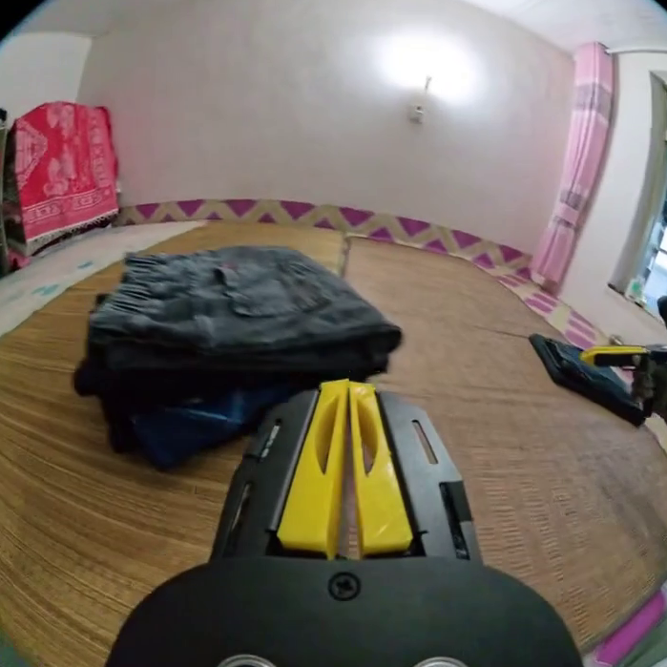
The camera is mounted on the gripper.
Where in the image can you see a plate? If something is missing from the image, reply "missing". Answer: missing
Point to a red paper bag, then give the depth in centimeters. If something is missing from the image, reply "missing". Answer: missing
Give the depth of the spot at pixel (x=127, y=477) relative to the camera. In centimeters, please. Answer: 21.2 centimetres
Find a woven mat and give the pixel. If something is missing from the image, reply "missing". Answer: (x=502, y=467)
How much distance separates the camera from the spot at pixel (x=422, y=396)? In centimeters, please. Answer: 43.7 centimetres
